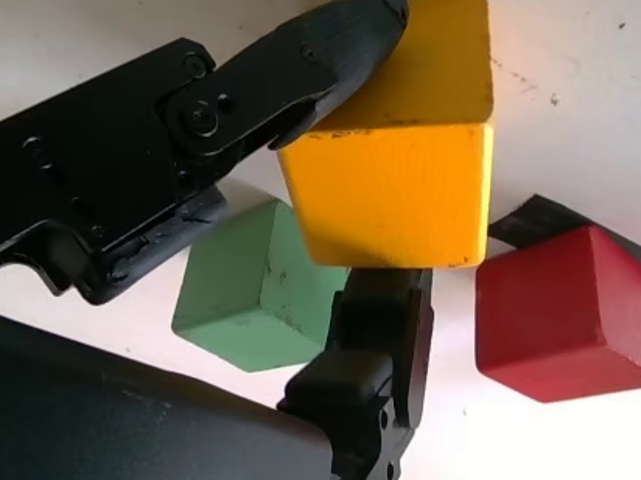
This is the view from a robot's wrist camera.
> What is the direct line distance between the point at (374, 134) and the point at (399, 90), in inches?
0.5
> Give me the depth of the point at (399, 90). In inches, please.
5.2
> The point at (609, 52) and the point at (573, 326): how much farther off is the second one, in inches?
1.7
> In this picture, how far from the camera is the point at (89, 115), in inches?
3.3
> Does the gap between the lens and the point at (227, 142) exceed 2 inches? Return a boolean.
True
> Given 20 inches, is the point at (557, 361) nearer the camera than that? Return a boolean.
True
